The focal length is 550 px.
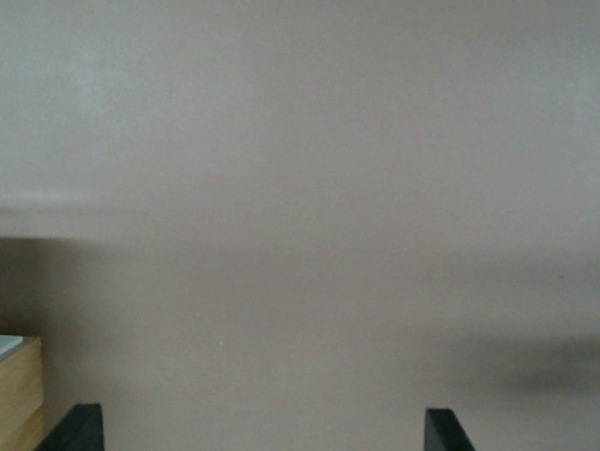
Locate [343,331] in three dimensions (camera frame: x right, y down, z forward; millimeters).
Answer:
(45, 108, 559)

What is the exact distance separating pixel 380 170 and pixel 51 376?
40.8 cm

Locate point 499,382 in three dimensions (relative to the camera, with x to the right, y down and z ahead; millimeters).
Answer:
(204, 160, 557)

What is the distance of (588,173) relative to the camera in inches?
20.63

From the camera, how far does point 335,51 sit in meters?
0.52

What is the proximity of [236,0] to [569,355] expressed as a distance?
1.582 ft

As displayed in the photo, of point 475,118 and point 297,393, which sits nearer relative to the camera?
point 475,118

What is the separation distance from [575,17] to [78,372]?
0.61 meters

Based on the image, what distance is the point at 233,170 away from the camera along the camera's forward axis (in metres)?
0.54

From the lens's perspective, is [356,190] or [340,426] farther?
[340,426]

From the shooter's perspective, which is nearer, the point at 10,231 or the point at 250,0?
the point at 250,0

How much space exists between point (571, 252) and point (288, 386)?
31.5 centimetres

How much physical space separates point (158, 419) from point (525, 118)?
1.589 feet

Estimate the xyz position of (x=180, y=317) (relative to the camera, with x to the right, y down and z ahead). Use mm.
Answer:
(-124, 95, 566)

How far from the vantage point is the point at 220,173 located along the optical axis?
0.54 meters

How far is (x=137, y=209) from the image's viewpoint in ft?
1.81

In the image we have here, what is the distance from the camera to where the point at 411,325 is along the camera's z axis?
0.55 m

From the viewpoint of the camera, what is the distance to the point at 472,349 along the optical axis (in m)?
0.55

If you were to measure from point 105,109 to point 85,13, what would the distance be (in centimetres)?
9.4

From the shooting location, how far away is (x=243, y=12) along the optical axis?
52.1 cm

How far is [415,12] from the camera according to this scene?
0.51 meters
